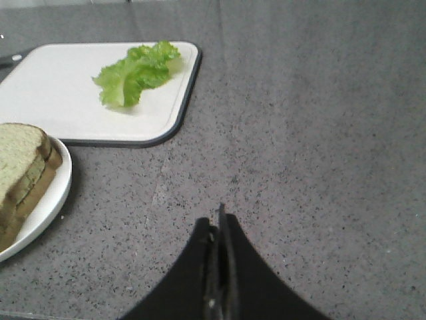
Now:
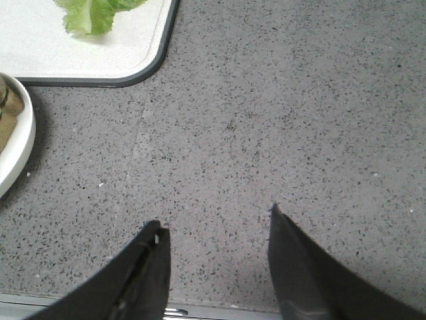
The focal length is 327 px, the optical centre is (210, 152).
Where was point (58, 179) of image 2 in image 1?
[87, 221]
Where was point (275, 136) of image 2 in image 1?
[272, 188]
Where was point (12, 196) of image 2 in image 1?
[47, 235]
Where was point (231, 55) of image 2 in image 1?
[236, 124]
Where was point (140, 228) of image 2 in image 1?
[156, 263]
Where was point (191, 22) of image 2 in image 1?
[203, 98]
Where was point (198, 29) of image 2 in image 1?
[209, 103]
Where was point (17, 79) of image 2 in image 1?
[59, 139]
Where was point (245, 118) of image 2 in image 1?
[247, 173]
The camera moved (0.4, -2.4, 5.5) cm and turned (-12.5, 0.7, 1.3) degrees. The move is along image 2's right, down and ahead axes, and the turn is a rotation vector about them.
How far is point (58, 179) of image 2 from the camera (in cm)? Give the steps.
Same point in image 1: (87, 221)
Lens distortion: small
Corrected for the turn = (87, 221) rotated by (12.5, -0.7, -1.3) degrees = (86, 152)
Parallax in x = 86 − 58 = 28 px
Pixels from centre = 86 − 210 = -124 px
Depth = (focal length × move right − pixels from centre × move ahead) ÷ parallax = (327 × 0.4 − (-124) × 5.5) ÷ 28 = (130.8 − (-682)) ÷ 28 = 812.8 ÷ 28 = 29.0 cm
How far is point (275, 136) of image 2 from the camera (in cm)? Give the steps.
Same point in image 1: (272, 188)
Lens distortion: small
Corrected for the turn = (272, 188) rotated by (12.5, -0.7, -1.3) degrees = (268, 115)
Parallax in y = 115 − 136 = -21 px
Pixels from centre = 115 − 152 = -37 px
Depth = (focal length × move down − pixels from centre × move ahead) ÷ parallax = (327 × (-2.4) − (-37) × 5.5) ÷ (-21) = (-784.8 − (-203.5)) ÷ (-21) = -581.3 ÷ (-21) = 27.7 cm
